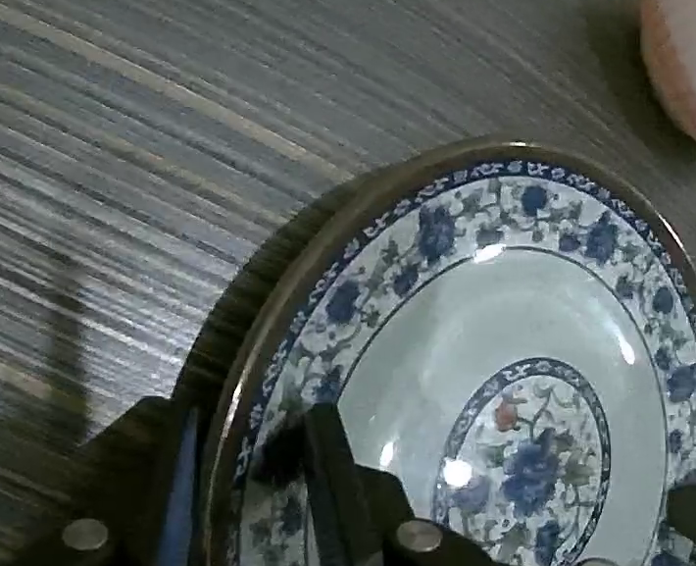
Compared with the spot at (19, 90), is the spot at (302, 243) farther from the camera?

yes

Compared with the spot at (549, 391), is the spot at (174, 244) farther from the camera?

no

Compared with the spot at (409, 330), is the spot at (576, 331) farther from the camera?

yes

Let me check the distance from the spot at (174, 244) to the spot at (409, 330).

5.9 centimetres

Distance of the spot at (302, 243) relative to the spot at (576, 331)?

8.7 centimetres

